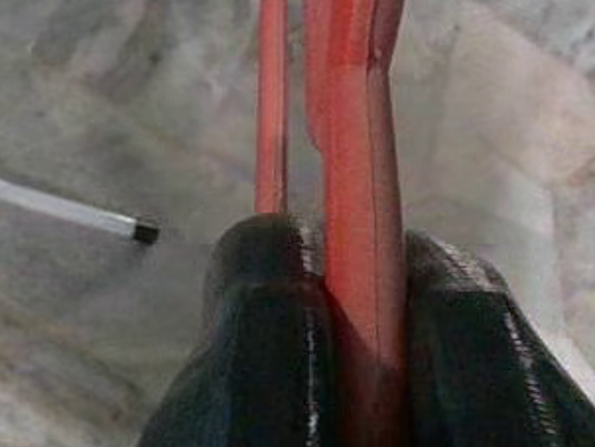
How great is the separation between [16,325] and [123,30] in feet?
1.628

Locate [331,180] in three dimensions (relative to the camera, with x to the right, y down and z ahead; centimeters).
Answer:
(0.4, -0.4, 8.1)

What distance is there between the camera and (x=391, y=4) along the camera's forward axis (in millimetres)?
85

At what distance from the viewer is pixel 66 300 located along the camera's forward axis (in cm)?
94.7

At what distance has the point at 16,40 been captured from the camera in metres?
1.184

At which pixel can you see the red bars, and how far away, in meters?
(365, 14), 0.084 meters

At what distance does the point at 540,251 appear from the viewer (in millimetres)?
1012

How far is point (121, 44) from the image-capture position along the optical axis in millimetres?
1186

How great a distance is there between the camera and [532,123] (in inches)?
44.50

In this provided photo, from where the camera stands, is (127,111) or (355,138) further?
(127,111)

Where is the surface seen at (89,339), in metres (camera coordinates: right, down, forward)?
(-0.237, 0.133, 0.922)

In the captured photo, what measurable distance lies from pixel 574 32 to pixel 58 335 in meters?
0.882

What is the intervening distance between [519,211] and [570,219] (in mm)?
67

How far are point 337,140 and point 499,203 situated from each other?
100.4 cm

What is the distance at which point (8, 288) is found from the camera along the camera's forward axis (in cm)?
95.5

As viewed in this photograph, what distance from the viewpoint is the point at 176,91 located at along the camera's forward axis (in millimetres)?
1135

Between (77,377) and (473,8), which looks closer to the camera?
(77,377)

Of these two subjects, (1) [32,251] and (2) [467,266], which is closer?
(2) [467,266]
